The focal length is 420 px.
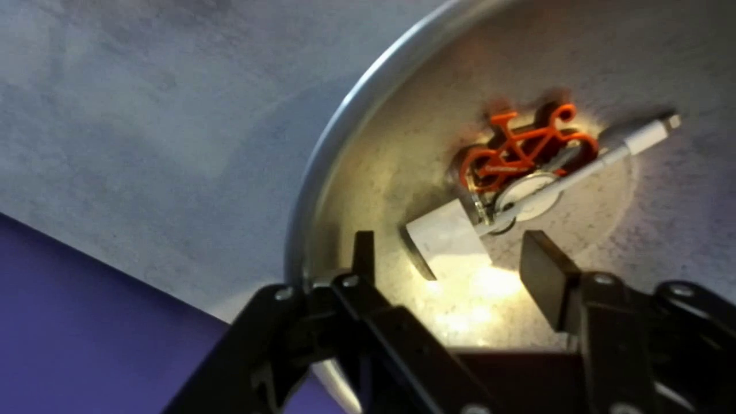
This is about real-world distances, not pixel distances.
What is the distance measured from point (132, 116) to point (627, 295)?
0.211 metres

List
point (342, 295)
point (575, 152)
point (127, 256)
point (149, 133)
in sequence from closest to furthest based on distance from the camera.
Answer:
point (342, 295), point (575, 152), point (149, 133), point (127, 256)

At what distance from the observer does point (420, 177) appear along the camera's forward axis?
0.578 ft

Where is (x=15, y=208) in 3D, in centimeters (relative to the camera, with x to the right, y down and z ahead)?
(-18.7, -0.1, 22.3)

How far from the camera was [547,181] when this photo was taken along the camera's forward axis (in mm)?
180

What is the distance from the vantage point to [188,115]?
19.6 centimetres

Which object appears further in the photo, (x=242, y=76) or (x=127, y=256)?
(x=127, y=256)

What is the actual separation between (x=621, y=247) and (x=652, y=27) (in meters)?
0.103

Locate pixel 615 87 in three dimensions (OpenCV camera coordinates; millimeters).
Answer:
(88, -44, 153)

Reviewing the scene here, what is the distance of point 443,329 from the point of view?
20.9 cm

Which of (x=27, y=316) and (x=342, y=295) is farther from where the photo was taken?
(x=27, y=316)

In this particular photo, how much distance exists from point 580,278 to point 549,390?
0.167 ft

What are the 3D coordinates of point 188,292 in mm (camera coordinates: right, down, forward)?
(-103, 47, 238)

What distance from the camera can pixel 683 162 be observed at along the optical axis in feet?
0.552

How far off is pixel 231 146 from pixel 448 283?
0.124 m

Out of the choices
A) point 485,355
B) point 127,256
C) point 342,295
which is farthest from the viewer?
point 127,256

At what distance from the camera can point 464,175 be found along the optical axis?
0.180 m

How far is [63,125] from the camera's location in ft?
0.668

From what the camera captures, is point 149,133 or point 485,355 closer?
point 485,355

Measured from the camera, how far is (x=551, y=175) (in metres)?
0.179

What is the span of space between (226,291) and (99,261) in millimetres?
77

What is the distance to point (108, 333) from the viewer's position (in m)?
0.242

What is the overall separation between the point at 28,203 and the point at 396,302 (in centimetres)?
19.8
